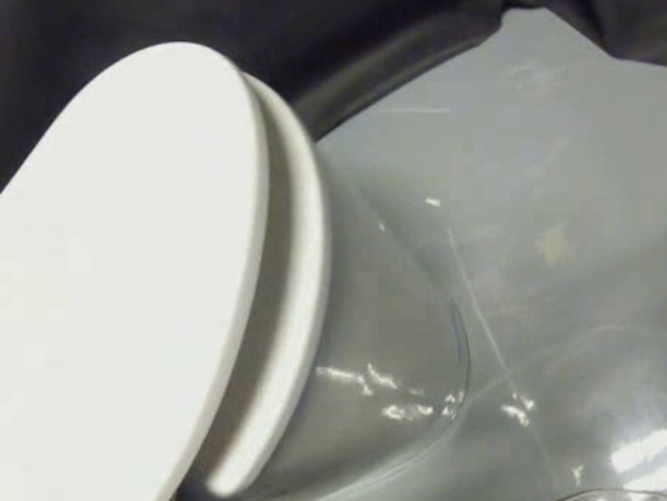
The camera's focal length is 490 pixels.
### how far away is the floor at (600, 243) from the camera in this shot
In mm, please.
390 mm

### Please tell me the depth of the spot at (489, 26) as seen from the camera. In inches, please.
22.3 in

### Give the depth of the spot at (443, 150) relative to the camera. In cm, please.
51.1 cm

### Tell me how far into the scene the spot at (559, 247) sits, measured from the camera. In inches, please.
16.2 in

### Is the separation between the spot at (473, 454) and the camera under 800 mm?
yes

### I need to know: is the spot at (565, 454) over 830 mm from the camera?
no

